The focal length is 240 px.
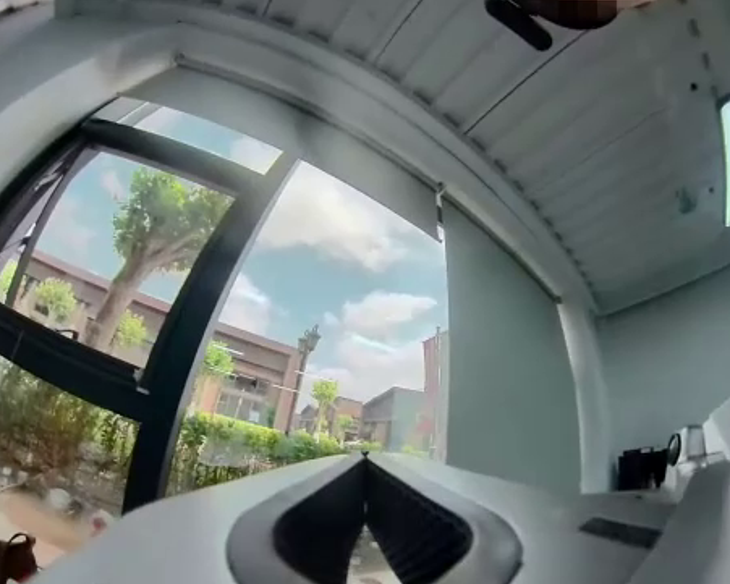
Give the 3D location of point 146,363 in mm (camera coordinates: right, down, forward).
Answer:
(-517, 149, 440)

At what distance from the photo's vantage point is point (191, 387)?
1.613 feet

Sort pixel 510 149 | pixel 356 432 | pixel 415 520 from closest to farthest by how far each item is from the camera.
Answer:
pixel 415 520
pixel 356 432
pixel 510 149

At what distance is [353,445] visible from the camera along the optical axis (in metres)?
0.648

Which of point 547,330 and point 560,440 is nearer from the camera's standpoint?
point 560,440

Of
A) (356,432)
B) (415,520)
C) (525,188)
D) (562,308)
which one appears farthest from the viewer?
(562,308)

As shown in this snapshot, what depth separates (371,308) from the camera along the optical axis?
87.2cm

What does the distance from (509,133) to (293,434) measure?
1984 millimetres

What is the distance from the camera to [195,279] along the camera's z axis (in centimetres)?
58.1

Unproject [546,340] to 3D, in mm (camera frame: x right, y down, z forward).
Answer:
(1318, 310, 1519)

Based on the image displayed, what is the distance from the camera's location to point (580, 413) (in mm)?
1408

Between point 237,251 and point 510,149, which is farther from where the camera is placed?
point 510,149

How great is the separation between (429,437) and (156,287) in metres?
1.016

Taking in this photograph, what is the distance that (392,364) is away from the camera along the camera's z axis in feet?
2.681

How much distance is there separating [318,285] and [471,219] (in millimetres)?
1263

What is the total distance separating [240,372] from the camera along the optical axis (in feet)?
1.932

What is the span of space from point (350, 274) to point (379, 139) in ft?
2.911

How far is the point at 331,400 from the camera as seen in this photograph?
26.65 inches

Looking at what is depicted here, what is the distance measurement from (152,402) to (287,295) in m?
0.469

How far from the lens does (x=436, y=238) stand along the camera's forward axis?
3.974 ft

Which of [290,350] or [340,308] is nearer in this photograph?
[290,350]

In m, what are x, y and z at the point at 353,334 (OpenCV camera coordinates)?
(-0.037, 0.139, 0.797)

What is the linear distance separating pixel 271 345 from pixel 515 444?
1.131m
